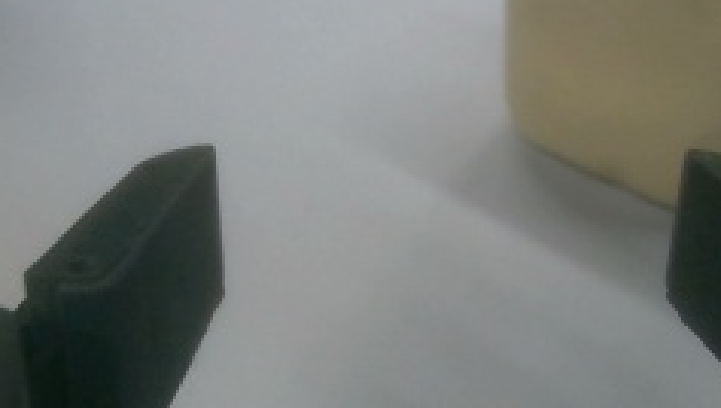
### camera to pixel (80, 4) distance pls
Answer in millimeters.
326 millimeters.

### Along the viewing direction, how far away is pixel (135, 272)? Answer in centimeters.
Roughly 7.1 centimeters.

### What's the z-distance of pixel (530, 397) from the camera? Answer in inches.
Looks like 7.0 inches.

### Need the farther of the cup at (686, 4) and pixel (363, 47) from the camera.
pixel (363, 47)

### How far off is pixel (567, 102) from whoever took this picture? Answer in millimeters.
Close to 192 millimeters.

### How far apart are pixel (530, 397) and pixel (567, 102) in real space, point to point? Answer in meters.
About 0.084 meters, straight-line.

